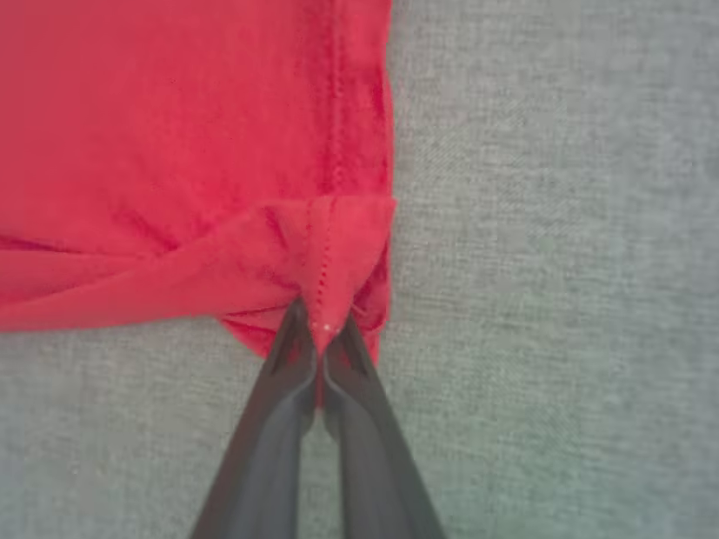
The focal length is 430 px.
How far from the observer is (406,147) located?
10.6 cm

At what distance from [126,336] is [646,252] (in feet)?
0.409

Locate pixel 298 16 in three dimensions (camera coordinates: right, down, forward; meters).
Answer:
(-0.015, -0.064, 0.107)

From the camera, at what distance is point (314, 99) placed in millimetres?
105

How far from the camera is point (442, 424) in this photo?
0.098m

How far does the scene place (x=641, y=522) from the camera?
0.091 m

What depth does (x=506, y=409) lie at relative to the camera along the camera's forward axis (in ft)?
0.318

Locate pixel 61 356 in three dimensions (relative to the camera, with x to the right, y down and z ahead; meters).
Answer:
(-0.083, 0.024, 0.109)

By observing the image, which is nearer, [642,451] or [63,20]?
[642,451]

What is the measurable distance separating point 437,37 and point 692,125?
0.060 m

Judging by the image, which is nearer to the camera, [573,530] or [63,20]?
[573,530]

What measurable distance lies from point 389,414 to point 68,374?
9.3 centimetres

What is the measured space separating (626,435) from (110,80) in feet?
0.496

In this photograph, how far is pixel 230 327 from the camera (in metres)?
0.103

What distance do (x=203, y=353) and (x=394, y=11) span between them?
10.1cm

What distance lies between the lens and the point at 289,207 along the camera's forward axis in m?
0.094

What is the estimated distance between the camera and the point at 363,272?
0.092 metres

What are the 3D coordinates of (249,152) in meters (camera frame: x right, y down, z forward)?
(-0.028, -0.030, 0.106)

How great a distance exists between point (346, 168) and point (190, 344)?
5.9 centimetres

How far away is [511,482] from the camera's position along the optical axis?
95 millimetres
